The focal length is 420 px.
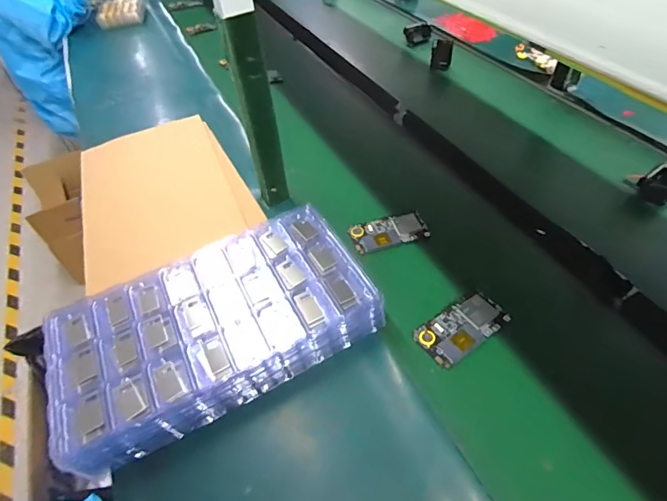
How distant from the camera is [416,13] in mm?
1403

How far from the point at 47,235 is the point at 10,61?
658 mm

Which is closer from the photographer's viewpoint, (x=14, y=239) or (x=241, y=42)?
(x=241, y=42)

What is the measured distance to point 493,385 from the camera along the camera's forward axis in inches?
24.03

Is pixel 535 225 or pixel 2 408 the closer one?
pixel 535 225

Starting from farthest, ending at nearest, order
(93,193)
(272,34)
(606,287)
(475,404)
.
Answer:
(272,34), (93,193), (475,404), (606,287)

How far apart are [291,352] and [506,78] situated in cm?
83.5

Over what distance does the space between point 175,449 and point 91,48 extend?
1.359 meters

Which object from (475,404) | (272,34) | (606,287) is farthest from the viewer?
(272,34)

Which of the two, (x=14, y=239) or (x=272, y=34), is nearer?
(x=272, y=34)

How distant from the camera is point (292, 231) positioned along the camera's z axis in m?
0.603

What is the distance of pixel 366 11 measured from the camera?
1.427m

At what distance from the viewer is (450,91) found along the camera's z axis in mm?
1016

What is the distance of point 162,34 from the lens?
1.332m

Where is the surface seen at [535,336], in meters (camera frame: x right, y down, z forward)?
(0.285, 0.121, 0.589)

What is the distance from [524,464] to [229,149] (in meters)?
0.840

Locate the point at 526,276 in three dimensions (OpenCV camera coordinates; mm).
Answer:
(284, 39, 615)

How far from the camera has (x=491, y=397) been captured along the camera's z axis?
0.607 meters

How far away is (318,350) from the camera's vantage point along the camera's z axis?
20.16 inches

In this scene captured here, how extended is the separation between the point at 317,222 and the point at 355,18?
43.99 inches

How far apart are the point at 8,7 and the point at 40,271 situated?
93.8 cm

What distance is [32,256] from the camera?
5.680ft

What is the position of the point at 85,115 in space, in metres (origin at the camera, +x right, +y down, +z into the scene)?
(-0.655, -0.357, 1.102)
